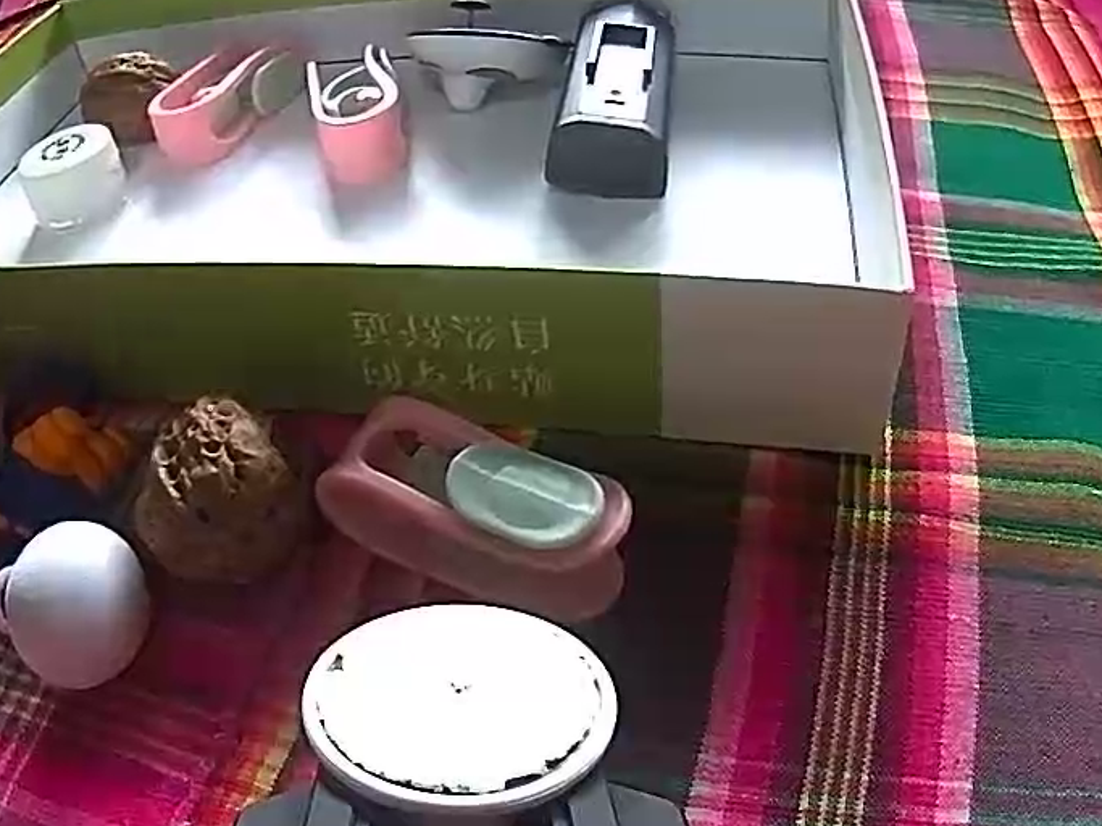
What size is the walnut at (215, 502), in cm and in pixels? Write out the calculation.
Actual size ≈ 2.9 cm
Opposite edges: (166, 423), (261, 577)
Size in pixels = √((261 - 166)² + (577 - 423)²) = 181 px
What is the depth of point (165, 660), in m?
0.155
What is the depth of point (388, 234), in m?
0.218
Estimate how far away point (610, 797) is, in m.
0.095
